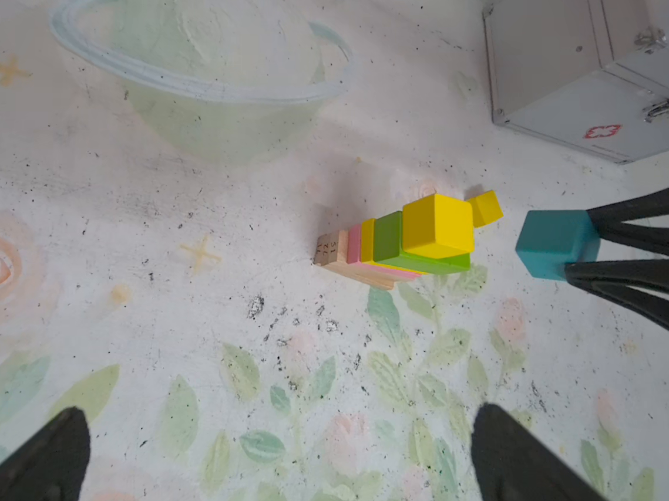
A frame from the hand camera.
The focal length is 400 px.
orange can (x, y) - not visible
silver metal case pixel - <599, 69>
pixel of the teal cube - <555, 242>
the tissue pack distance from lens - no tissue pack visible
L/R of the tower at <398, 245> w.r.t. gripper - right
